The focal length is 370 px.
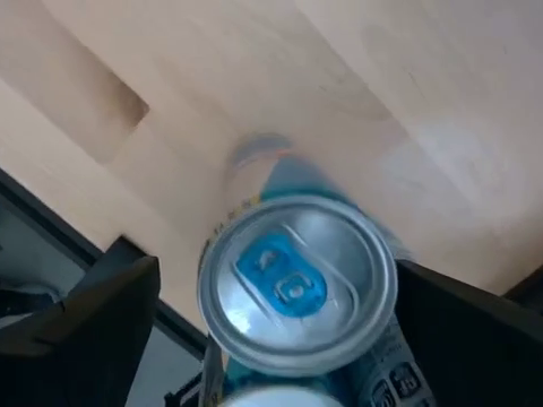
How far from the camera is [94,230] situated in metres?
0.22

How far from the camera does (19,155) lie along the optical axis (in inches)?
8.17

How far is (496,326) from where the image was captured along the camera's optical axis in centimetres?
7.1

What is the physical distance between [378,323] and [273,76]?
0.497 ft

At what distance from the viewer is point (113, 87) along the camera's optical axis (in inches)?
7.92

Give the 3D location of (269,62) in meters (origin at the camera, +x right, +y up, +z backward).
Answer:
(-0.001, 0.078, -0.204)

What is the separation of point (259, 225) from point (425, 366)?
5.3 centimetres

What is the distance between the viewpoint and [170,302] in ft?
0.80

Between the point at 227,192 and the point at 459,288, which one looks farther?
the point at 227,192

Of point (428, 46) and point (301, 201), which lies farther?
point (428, 46)

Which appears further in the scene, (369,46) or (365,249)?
(369,46)

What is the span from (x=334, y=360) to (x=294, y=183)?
5.37 inches

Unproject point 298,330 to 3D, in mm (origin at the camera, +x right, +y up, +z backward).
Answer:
(7, -33, -97)

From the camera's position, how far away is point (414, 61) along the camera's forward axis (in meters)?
0.21

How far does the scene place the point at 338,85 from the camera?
210 mm

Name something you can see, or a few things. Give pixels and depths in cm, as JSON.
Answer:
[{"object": "soda can", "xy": [296, 296], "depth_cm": 9.4}]

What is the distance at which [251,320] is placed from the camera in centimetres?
9.6

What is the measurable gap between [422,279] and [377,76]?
0.15 m
